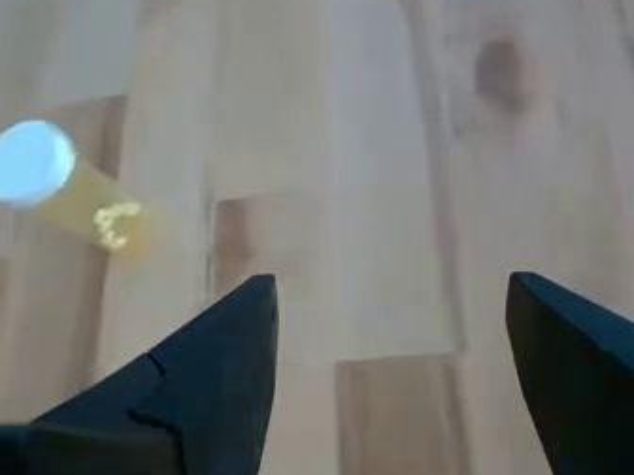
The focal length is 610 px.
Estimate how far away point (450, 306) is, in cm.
20.0
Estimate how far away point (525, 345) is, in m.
0.097
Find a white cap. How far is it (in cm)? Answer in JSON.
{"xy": [27, 164], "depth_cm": 18.3}
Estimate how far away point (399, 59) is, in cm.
24.1
